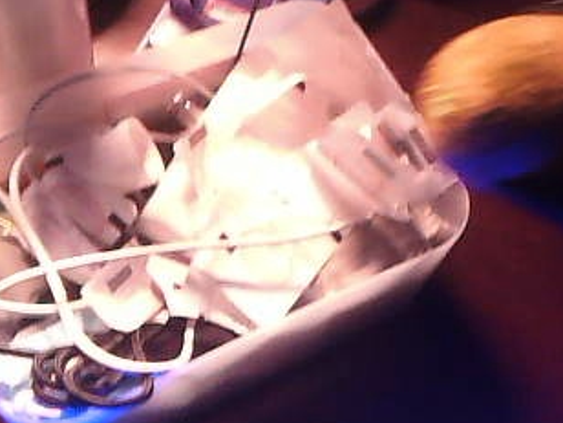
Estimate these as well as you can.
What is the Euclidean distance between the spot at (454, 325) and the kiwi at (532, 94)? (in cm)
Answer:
22.7 cm
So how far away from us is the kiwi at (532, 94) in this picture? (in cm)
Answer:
23.2 cm
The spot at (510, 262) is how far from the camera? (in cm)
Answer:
45.9 cm
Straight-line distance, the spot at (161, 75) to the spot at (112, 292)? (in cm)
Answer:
10.7 cm
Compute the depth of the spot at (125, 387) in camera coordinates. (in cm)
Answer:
31.4 cm
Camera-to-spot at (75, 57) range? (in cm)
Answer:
41.0 cm
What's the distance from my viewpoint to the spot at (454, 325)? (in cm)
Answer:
43.8 cm
